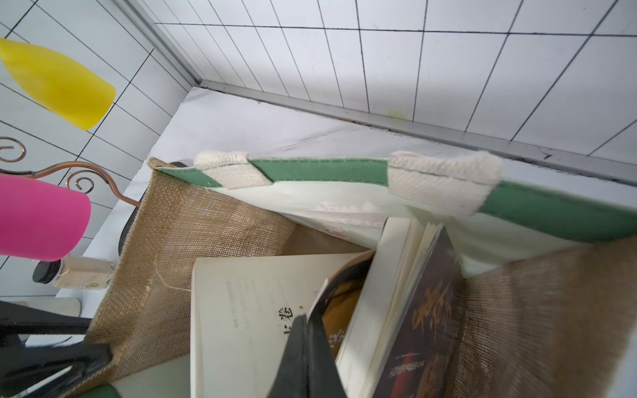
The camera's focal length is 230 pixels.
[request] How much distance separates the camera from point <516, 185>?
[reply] 7 centimetres
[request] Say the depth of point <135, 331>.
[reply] 18 centimetres
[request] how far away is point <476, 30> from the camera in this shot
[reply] 24 centimetres
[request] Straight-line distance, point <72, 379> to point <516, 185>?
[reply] 26 centimetres
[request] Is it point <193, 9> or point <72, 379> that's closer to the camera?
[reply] Point <72, 379>
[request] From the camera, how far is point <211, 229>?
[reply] 19 centimetres
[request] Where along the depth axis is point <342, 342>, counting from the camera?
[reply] 12 centimetres
